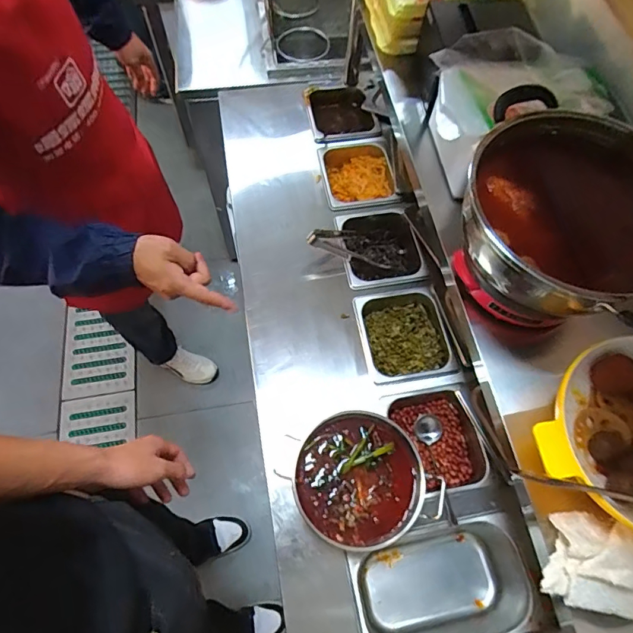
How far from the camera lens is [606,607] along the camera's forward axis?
1.464 feet

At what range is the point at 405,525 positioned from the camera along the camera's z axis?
61.3cm

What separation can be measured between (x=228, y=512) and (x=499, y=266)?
3.662ft

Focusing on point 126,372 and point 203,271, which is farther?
point 126,372

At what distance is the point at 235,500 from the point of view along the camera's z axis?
53.42 inches

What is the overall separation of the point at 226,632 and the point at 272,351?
0.77 metres

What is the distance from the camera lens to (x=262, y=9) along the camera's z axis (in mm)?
1155

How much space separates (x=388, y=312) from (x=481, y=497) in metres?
0.35

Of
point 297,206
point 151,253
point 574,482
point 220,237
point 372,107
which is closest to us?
point 574,482

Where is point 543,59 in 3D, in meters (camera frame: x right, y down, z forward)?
(0.345, -0.392, 0.677)

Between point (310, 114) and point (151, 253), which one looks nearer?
point (151, 253)

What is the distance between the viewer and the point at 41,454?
45.6 cm

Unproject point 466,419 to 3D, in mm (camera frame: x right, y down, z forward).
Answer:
(258, 177, 765)

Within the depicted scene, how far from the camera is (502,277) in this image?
57.2 centimetres

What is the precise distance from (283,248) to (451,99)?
414mm

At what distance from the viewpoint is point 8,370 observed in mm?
1760

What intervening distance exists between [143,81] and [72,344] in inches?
40.38

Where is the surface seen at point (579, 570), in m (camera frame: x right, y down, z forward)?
(0.267, 0.257, 0.451)

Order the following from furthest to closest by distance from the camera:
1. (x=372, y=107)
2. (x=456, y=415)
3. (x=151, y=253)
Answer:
(x=372, y=107)
(x=456, y=415)
(x=151, y=253)

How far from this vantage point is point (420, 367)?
0.80 meters

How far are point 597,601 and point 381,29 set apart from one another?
0.87m

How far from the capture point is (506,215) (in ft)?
1.68

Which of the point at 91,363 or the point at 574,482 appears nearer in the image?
the point at 574,482
